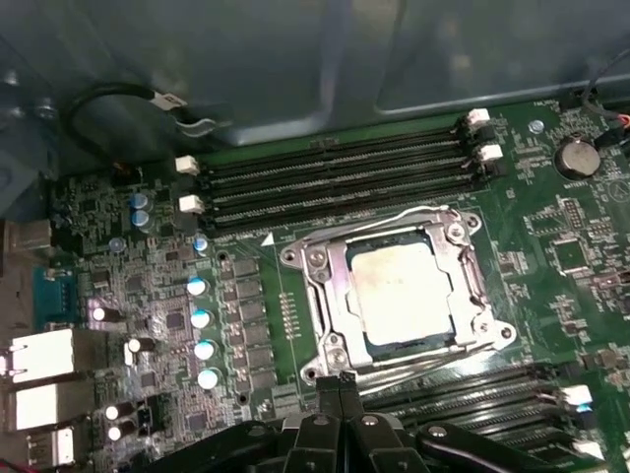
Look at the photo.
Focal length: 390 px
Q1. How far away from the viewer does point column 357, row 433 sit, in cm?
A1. Depth: 10.4 centimetres.

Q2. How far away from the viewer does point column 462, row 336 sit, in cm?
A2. Depth: 17.7 centimetres.

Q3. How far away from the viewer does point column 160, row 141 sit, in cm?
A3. Depth: 18.9 centimetres.

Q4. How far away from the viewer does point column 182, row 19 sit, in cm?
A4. Depth: 12.8 centimetres.

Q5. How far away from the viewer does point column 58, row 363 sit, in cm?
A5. Depth: 14.8 centimetres.

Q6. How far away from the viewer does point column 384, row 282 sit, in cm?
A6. Depth: 18.1 centimetres.

